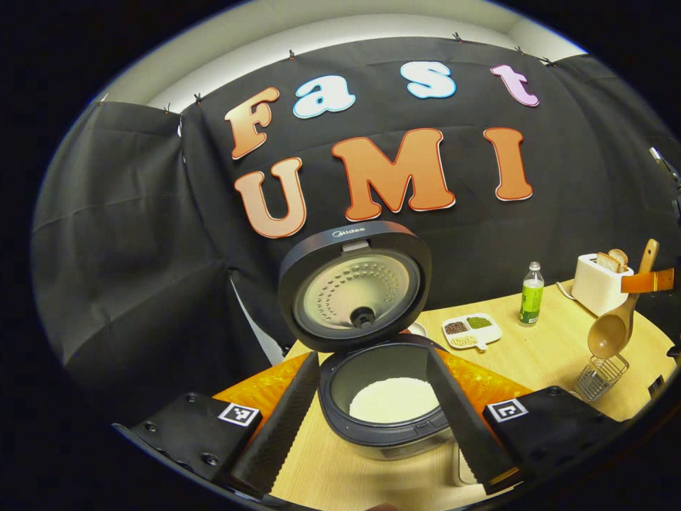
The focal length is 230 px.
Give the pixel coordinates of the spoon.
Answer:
(614, 326)

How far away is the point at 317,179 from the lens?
0.719m

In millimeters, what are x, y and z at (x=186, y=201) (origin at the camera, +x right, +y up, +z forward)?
(-693, 270, 808)

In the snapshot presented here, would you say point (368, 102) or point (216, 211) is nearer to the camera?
point (368, 102)

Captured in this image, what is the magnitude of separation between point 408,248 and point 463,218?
18.69 inches

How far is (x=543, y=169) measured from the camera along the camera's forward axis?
0.483 meters

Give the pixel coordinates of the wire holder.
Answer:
(600, 376)

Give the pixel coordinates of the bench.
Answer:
(550, 348)

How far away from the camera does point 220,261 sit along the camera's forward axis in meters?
0.945

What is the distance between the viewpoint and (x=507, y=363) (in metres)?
0.367

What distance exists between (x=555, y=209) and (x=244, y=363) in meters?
1.529

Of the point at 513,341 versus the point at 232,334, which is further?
the point at 232,334

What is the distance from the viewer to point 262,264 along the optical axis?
0.962 meters

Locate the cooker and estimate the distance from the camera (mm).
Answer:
(384,404), 322 mm

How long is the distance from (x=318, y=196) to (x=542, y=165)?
2.635 feet

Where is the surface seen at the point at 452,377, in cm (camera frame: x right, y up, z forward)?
(5.6, -7.4, 9.2)

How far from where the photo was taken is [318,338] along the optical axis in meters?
0.347

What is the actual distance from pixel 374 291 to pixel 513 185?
63.3 centimetres

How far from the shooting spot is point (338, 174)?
27.40 inches

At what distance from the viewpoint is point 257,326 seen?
1.084 metres

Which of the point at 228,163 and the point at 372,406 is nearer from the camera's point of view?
the point at 372,406
